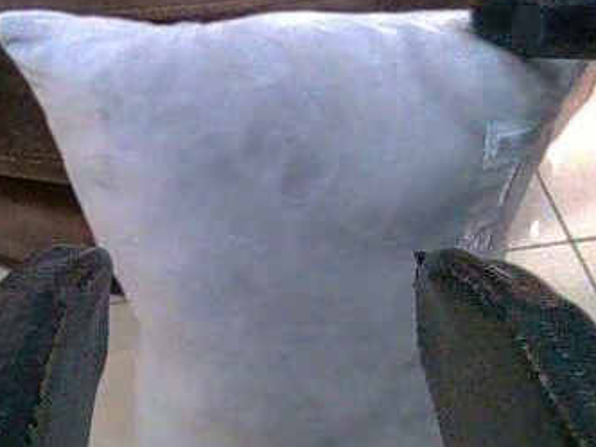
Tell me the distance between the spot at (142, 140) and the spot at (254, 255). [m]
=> about 0.074 m
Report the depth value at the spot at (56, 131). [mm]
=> about 349 mm
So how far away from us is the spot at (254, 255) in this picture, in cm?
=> about 34.2 cm
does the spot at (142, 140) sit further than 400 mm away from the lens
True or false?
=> false
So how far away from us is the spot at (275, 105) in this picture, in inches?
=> about 12.0 in
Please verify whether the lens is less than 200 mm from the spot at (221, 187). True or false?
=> false
